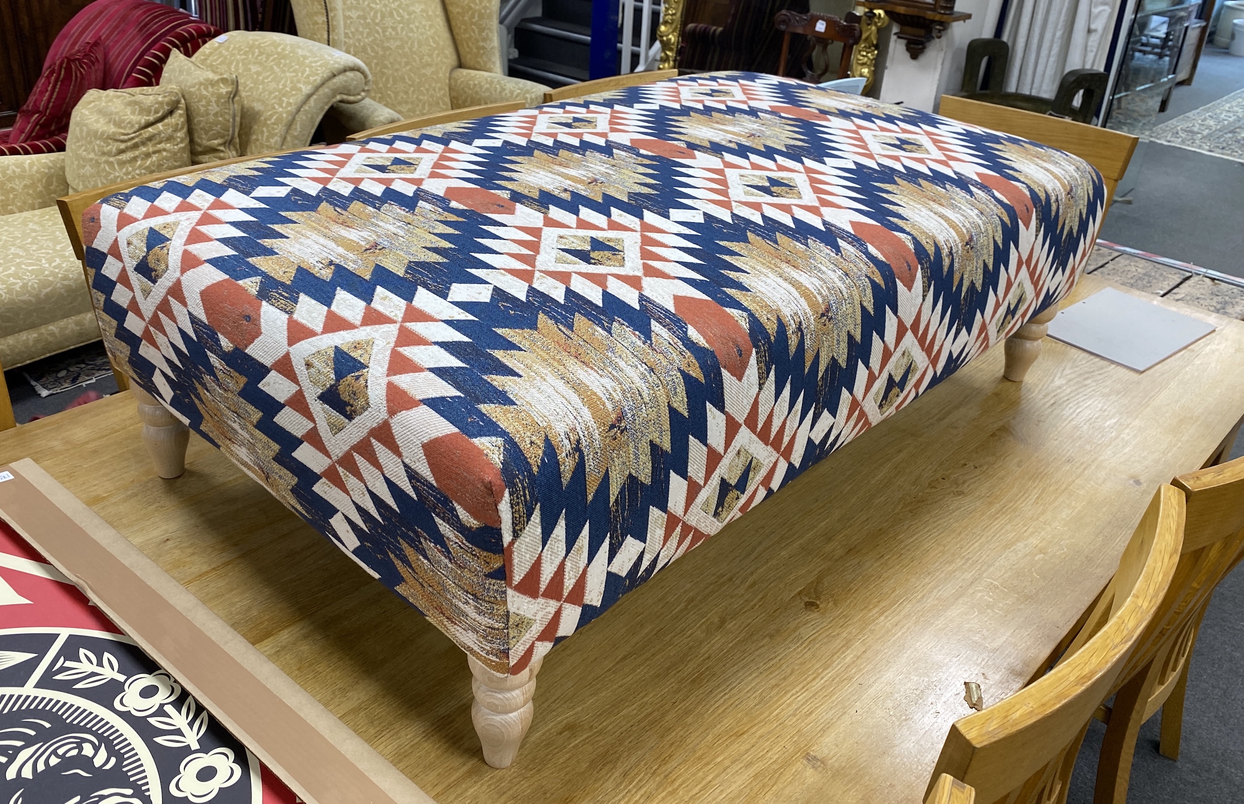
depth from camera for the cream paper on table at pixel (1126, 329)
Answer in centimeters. 228.1 cm
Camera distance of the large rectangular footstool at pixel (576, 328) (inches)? 54.0 in
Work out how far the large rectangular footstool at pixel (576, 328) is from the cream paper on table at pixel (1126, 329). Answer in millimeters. 1303 mm
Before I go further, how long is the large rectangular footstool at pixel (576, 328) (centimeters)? 107.3 cm
